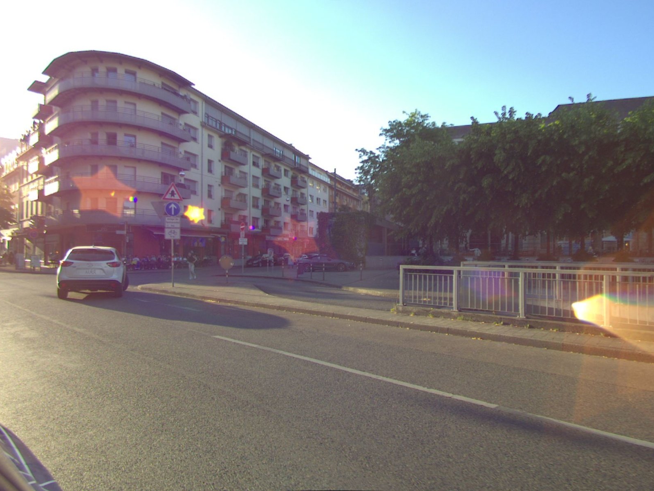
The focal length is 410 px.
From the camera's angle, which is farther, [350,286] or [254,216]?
[254,216]

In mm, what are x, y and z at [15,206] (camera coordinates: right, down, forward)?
(-40986, -5046, 54846)

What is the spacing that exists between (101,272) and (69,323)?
4982 mm

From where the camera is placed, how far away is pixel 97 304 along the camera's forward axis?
12130mm

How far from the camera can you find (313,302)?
1265 centimetres

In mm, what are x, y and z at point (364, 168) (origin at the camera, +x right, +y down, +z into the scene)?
(3462, -6819, 37225)

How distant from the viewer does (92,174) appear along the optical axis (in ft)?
121

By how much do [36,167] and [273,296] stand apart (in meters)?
39.4

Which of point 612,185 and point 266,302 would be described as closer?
point 266,302

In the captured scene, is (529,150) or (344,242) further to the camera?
(344,242)

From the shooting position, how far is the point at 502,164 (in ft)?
57.0

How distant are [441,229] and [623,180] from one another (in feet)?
23.9

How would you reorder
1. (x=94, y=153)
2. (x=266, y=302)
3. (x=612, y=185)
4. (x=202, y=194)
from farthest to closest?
1. (x=202, y=194)
2. (x=94, y=153)
3. (x=612, y=185)
4. (x=266, y=302)

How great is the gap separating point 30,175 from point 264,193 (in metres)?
27.9

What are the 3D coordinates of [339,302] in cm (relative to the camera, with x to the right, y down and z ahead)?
(40, 171, 1257)

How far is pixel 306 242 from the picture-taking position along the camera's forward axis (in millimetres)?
71800

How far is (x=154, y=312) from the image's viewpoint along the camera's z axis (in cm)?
1045

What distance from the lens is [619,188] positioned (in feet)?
52.9

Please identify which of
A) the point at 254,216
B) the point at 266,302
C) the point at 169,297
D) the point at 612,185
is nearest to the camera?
the point at 266,302

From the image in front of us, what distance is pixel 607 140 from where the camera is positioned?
16.0 metres

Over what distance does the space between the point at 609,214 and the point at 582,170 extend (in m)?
2.38

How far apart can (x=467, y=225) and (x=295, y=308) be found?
10950 mm

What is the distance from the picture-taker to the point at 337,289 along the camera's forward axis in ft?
60.1
